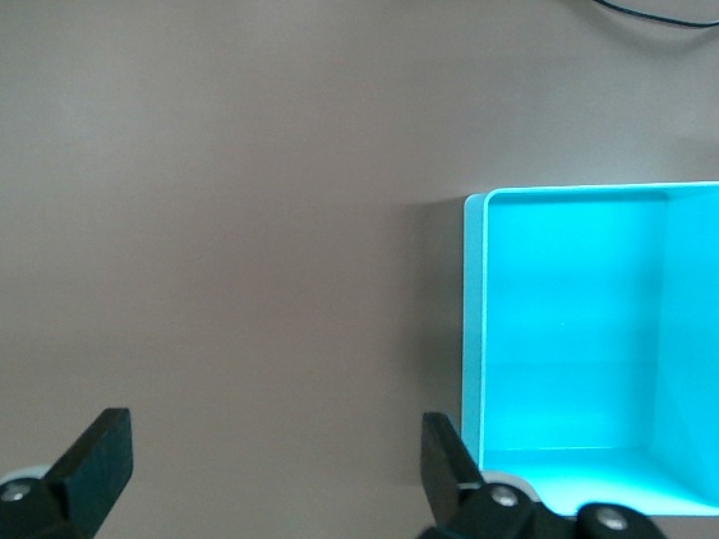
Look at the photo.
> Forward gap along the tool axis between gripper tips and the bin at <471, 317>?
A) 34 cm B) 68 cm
A) 34 cm
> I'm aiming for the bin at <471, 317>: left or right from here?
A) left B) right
B) right
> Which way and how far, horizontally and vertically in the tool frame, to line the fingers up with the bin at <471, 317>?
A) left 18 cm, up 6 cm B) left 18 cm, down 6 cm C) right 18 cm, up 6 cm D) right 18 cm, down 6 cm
D) right 18 cm, down 6 cm
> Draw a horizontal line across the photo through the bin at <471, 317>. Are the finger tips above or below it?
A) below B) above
A) below
